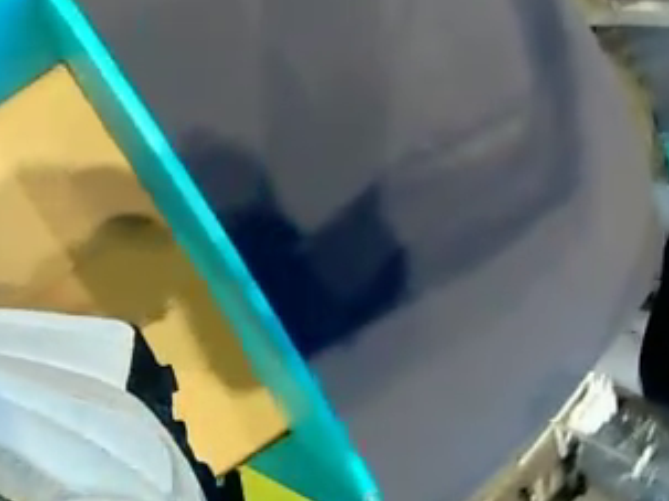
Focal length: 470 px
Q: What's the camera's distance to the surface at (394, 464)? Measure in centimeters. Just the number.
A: 43.5
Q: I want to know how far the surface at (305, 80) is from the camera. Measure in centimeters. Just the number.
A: 38.3
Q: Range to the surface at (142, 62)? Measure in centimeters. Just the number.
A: 32.7
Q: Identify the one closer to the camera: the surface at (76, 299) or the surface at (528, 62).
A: surface at (76, 299)
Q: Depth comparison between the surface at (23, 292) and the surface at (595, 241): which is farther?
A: surface at (595, 241)
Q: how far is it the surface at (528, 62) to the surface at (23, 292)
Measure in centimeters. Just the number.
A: 57.7
